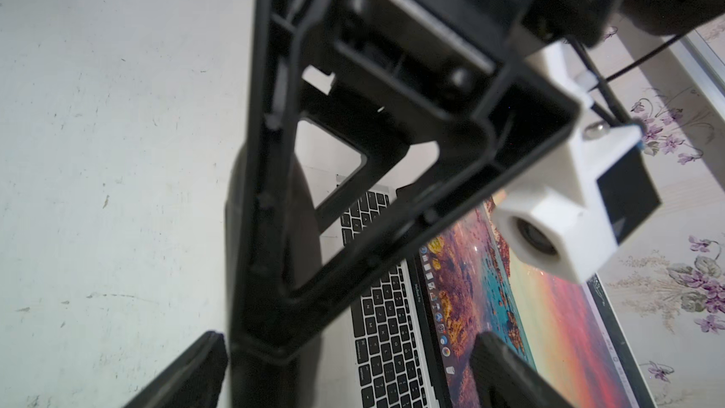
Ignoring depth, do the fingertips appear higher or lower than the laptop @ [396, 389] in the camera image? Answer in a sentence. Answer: The fingertips are higher in the camera image.
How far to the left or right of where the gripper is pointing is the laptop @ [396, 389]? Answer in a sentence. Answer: For the fingers to line up with the laptop @ [396, 389], the hand should shift 12 millimeters right.
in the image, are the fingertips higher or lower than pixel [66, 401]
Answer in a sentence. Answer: In the image, the fingertips appear higher than pixel [66, 401].
